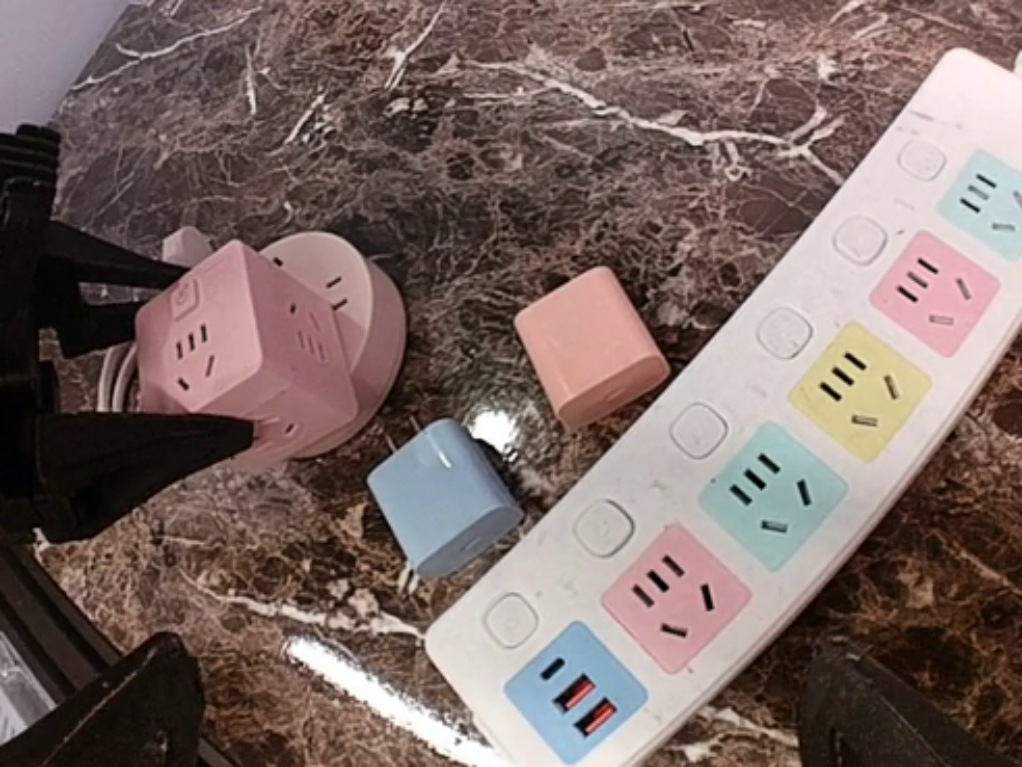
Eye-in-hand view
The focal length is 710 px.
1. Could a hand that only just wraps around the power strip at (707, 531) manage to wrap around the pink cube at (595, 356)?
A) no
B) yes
B)
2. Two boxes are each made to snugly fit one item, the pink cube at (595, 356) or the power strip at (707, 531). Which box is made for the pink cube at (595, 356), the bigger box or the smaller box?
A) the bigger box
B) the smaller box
B)
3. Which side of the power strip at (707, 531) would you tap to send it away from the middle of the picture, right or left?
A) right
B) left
B)
